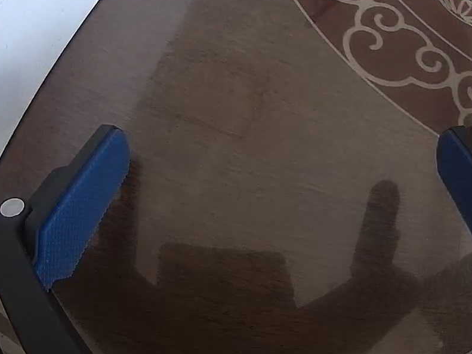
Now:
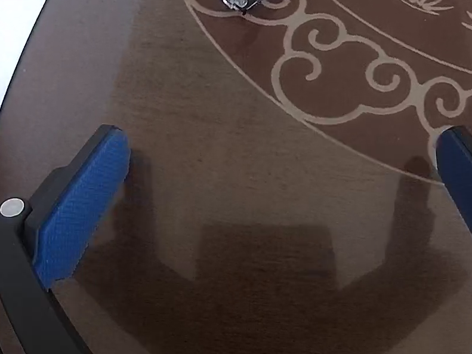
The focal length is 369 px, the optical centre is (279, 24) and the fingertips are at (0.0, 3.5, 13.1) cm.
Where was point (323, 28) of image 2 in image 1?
[386, 15]
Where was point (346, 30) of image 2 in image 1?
[403, 20]
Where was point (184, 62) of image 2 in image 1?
[271, 14]
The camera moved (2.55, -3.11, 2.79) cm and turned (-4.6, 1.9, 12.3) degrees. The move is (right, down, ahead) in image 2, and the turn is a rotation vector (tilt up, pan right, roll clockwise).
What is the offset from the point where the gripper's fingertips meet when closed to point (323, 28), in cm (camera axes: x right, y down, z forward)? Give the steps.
Same point in image 1: (386, 15)
Lens distortion: small
Without the rotation = (386, 15) rotated by (4.6, -1.9, -12.3) degrees = (366, -36)
Shift in y = -36 - 28 = -64 px
Pixels from centre = -36 - 24 = -60 px
Depth = (focal length × move down - pixels from centre × move ahead) / shift = (369 × (-3.11) - (-60) × 2.79) / (-64) = (-1147.59 - (-167.4)) / (-64) = -980.19 / (-64) = 15.3 cm
Right of the camera = (x - centre x) × depth / focal length = (323 - 279) × 15.3 / 369 = 1.8 cm
Down from the camera = (y - centre y) × depth / focal length = (28 - 24) × 15.3 / 369 = 0.2 cm
Offset = (right, down, depth) - fingertips = (1.8, 0.2, 15.3) - (0.0, 3.5, 13.1) = (1.8, -3.3, 2.2) cm
Between the fingers? no
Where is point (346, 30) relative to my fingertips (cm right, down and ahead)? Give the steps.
Same point in image 1: (403, 20)
Lens distortion: small
Without the rotation = (403, 20) rotated by (4.6, -1.9, -12.3) degrees = (384, -34)
Shift in y = -34 - 30 = -64 px
Pixels from centre = -34 - 24 = -58 px
Depth = (focal length × move down - pixels from centre × move ahead) / shift = (369 × (-3.11) - (-58) × 2.79) / (-64) = (-1147.59 - (-161.82)) / (-64) = -985.77 / (-64) = 15.4 cm
Right of the camera = (x - centre x) × depth / focal length = (346 - 279) × 15.4 / 369 = 2.8 cm
Down from the camera = (y - centre y) × depth / focal length = (30 - 24) × 15.4 / 369 = 0.3 cm
Offset = (right, down, depth) - fingertips = (2.8, 0.3, 15.4) - (0.0, 3.5, 13.1) = (2.8, -3.2, 2.3) cm
Between the fingers? no
